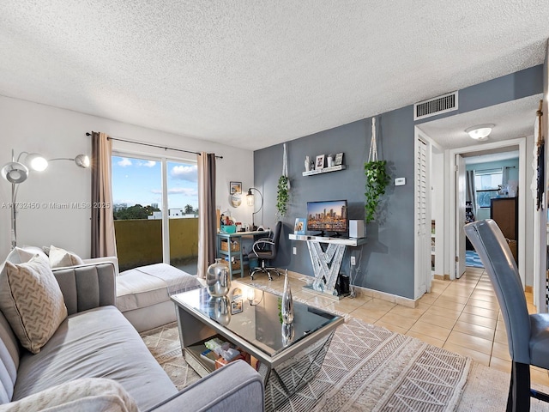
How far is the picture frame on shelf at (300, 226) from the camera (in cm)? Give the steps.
Edge pixels: (300, 217), (300, 234)
Actual size ≈ 28.7 cm
Size in the image = 234 − 217 = 17 px
Focal length ≈ 240 px
Distance = focal length × actual size ÷ size in the image = 240 × 28.7 ÷ 17 = 405.2 cm
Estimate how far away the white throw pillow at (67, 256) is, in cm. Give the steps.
Edge pixels: (49, 260), (82, 260)
Actual size ≈ 28.9 cm
Size in the image = 82 − 49 = 33 px
Distance = focal length × actual size ÷ size in the image = 240 × 28.9 ÷ 33 = 210.2 cm
